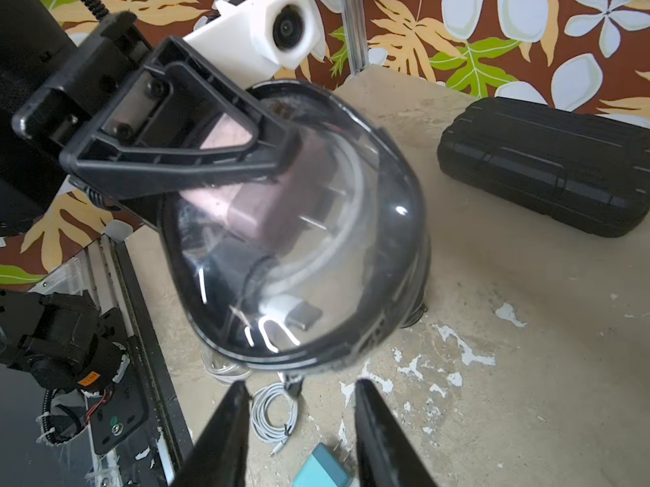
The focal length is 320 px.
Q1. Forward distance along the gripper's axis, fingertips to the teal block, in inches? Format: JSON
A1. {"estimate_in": 4.3}

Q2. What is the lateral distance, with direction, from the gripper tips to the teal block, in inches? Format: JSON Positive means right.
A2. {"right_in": 0.8}

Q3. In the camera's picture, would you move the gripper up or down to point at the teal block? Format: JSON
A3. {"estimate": "down"}

